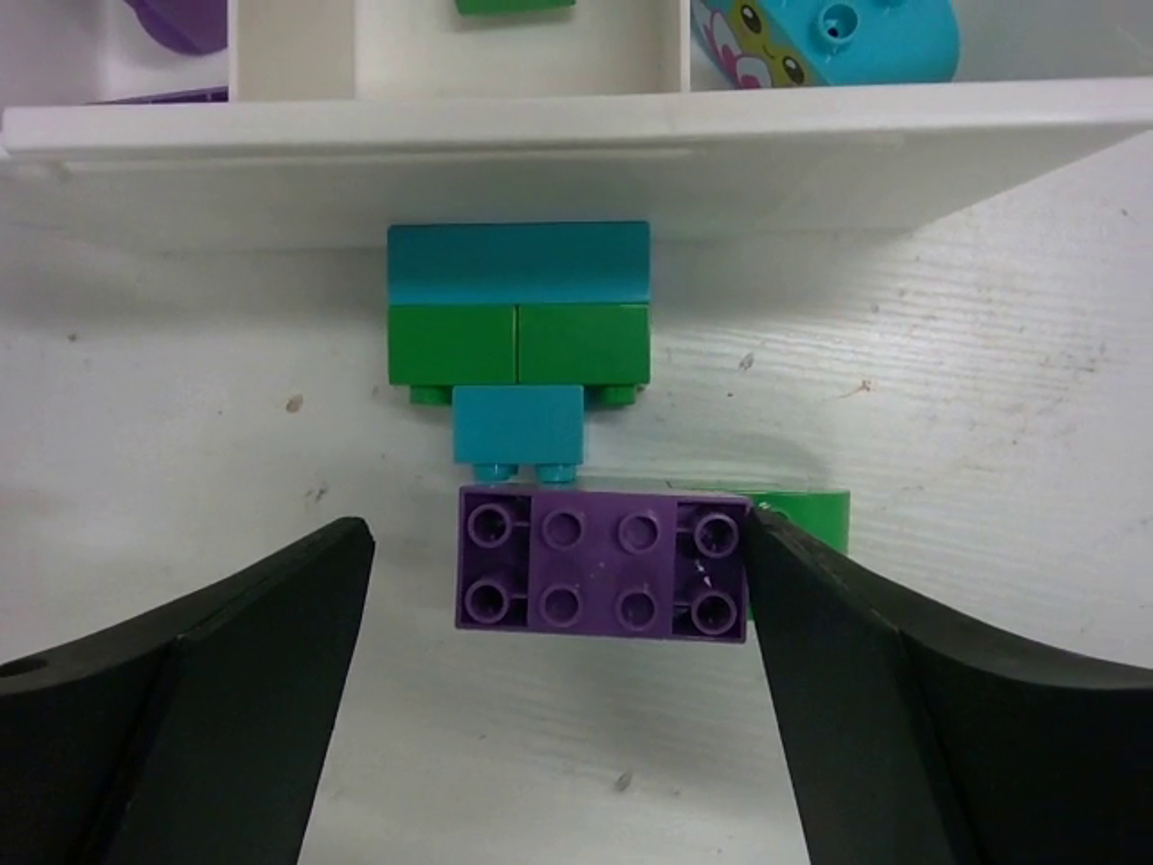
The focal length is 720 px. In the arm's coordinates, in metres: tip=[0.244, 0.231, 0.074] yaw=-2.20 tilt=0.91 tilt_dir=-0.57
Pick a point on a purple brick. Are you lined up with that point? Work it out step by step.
Purple brick: pixel (600, 563)
Where the gripper would land if lowered straight down: (556, 528)
Error right in the image ~ 0.009 m
Error up in the image ~ -0.007 m
Image right, in the arm's axes = (cos(yaw), sin(yaw)) = (cos(-2.20), sin(-2.20)) = (-0.589, -0.808)
Image up, in the arm's axes = (-sin(yaw), cos(yaw)) = (0.808, -0.589)
Move = error right * image right + error up * image up = 0.009 * (-0.589, -0.808) + (-0.007) * (0.808, -0.589) = (-0.011, -0.003) m
New position = tip + move = (0.244, 0.231) + (-0.011, -0.003) = (0.233, 0.228) m
Length of the move = sqrt((-0.011)**2 + (-0.003)**2) = 0.011 m
Lined up (within 0.02 m)? 0.011 < 0.02, so yes
